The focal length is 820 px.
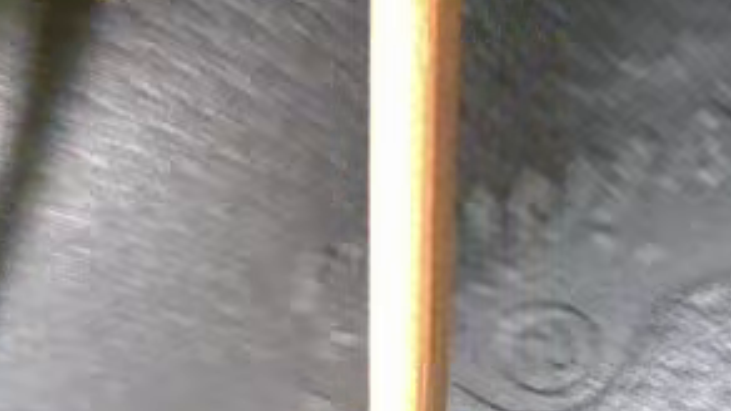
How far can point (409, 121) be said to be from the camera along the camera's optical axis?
7.1 cm

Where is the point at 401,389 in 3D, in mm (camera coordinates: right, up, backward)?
(4, -17, -78)

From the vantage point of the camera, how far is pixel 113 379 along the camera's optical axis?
12.8 cm

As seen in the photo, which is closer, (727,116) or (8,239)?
(727,116)

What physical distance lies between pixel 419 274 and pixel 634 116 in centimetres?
3.7

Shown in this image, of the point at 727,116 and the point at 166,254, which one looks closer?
the point at 727,116

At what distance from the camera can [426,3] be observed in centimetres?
6.8

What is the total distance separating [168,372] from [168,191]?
2.9cm

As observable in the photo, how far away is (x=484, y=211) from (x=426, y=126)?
34mm

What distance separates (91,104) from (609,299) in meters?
0.074

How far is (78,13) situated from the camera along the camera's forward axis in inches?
4.26

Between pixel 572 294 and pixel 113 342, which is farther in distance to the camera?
pixel 113 342

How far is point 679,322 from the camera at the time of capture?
0.334 feet

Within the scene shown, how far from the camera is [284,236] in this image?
112mm

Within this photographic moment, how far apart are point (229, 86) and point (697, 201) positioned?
0.060 m

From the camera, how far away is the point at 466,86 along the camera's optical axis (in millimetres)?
98

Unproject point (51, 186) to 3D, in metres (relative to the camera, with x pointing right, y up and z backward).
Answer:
(-0.045, 0.003, -0.119)

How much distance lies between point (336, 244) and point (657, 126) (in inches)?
1.73

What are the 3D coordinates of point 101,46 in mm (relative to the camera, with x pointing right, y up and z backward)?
(-35, 21, -109)

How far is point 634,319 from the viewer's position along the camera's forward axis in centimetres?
10.3

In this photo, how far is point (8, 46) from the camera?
11.3cm
